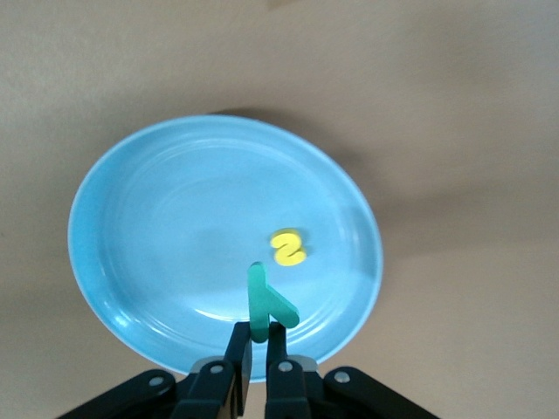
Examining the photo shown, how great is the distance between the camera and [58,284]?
0.834 feet

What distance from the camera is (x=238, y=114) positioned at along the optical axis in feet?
0.651

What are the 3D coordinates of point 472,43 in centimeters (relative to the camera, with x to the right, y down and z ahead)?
(10.1, -9.0, 17.8)

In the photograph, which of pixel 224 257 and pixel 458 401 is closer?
pixel 224 257

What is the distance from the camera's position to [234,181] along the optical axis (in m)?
0.210

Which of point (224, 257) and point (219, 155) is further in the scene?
point (224, 257)

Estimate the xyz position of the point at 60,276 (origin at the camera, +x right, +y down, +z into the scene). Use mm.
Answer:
(-166, 47, 251)

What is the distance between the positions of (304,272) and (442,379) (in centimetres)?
15.9

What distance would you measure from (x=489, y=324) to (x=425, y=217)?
109 mm

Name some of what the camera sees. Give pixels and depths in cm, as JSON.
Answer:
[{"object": "blue plate", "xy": [132, 219], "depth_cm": 22.1}]

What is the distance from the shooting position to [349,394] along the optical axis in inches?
3.96

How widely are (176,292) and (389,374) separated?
0.185 m

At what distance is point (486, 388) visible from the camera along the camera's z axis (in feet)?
0.925

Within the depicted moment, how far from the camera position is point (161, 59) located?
0.187m

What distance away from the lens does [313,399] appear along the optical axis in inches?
4.21

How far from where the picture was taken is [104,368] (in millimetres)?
290

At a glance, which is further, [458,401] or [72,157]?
[458,401]

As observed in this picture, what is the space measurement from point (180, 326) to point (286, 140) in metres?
0.166
